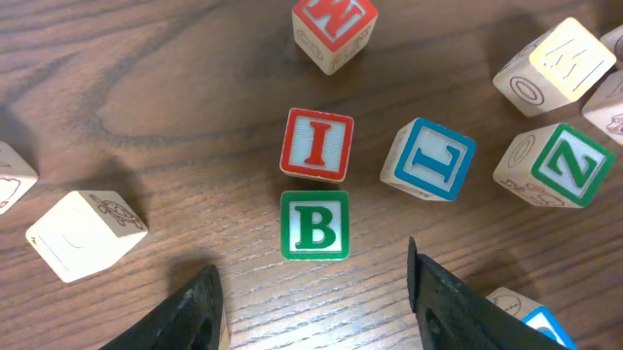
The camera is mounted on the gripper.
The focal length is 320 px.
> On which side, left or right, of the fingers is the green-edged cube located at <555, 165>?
Right.
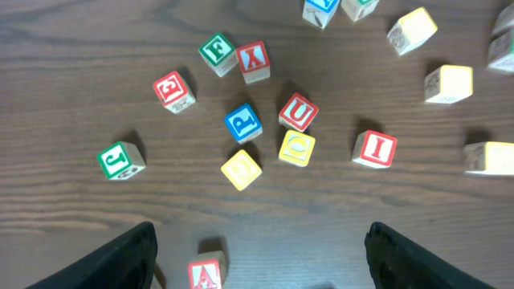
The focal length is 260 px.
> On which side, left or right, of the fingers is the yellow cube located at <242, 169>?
Left.
